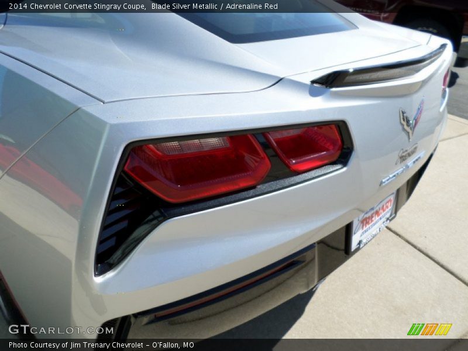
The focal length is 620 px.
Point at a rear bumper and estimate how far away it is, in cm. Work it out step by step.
Pixel: (252, 287)
Endpoints: (121, 336), (430, 161)
Span in the image = √((430 - 121)² + (336 - 161)²) = 355 px
True span ≈ 111.8 cm
Depth = focal length × true span / span in the image = 620 × 111.8 / 355 = 195.3 cm
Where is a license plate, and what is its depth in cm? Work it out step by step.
Pixel: (372, 222)
Endpoints: (351, 250), (396, 193)
Span in the image = √((396 - 351)² + (250 - 193)²) = 73 px
True span ≈ 27.5 cm
Depth = focal length × true span / span in the image = 620 × 27.5 / 73 = 233.6 cm
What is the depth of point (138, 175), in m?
1.733
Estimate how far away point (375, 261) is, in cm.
310.1
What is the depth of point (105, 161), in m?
1.701
